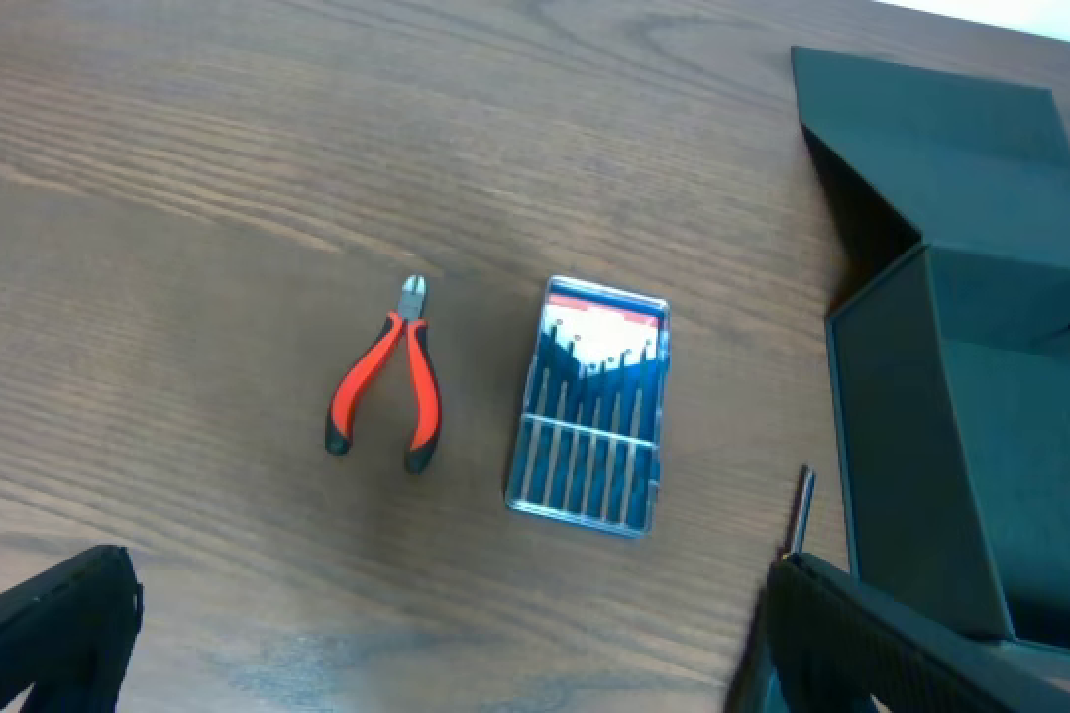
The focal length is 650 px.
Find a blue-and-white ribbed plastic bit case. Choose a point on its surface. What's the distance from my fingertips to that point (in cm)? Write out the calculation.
Where the fingertips would meet: at (447, 585), depth ≈ 9.5 cm
Blue-and-white ribbed plastic bit case: at (593, 405), depth ≈ 33.4 cm
Forward = object depth - fingertip depth = 33.4 - 9.5 = 23.9 cm
Right of the fingertips ≈ 7.3 cm
Down from the fingertips ≈ -0.9 cm
Straight-line distance = √(forward² + right² + down²) = √(23.9² + 7.3² + (-0.9)²) = 25.0 cm
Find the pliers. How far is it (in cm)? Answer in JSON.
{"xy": [425, 379], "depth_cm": 33.4}
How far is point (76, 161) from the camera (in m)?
0.387
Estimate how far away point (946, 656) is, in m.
0.064
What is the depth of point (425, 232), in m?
0.383
